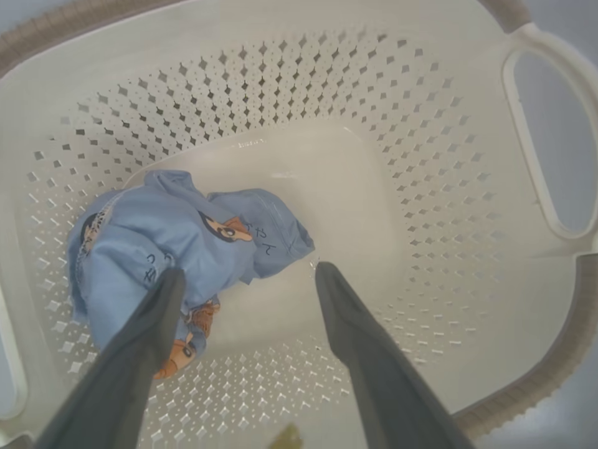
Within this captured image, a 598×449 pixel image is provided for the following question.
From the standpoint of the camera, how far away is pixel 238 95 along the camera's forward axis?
0.730 ft

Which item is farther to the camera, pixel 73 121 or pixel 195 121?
pixel 195 121

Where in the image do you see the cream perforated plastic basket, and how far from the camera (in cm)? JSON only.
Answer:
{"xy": [421, 188], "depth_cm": 26.0}

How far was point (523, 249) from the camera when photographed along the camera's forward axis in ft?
0.613

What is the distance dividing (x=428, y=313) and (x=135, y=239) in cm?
20.4

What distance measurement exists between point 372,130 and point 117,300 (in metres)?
0.238

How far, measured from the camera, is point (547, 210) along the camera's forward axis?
0.172 metres

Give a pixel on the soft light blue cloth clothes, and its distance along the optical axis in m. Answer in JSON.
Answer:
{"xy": [160, 237], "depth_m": 0.167}

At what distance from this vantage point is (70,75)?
0.149m

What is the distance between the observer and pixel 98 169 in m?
0.210

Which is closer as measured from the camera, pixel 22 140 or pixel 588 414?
pixel 22 140

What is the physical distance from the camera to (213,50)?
178mm

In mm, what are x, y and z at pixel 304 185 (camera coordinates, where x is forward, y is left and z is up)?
(297, -5, 37)

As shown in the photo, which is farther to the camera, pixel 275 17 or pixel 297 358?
pixel 297 358

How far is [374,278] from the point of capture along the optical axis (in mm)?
289

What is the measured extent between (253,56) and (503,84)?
0.142 meters

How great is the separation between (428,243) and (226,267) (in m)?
0.166

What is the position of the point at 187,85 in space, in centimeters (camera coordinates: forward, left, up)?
(19.4, 7.2, 9.0)

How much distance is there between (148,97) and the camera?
0.188 m
